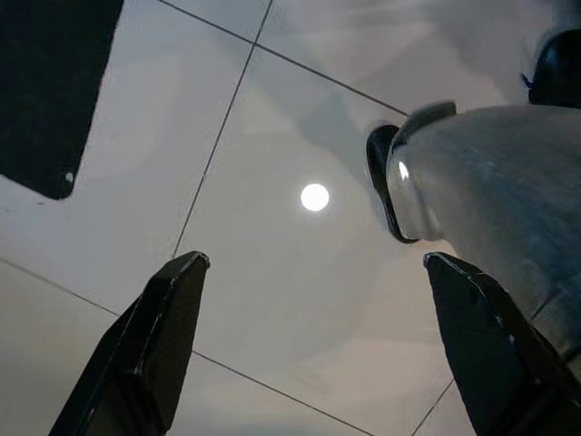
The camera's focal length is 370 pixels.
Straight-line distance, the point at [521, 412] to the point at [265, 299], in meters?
approx. 0.667 m
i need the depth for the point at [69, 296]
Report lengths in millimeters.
approx. 789 mm
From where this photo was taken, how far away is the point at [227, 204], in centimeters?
approx. 67.7 cm
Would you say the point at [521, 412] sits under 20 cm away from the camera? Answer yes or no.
yes
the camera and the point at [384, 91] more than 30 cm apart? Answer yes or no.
yes
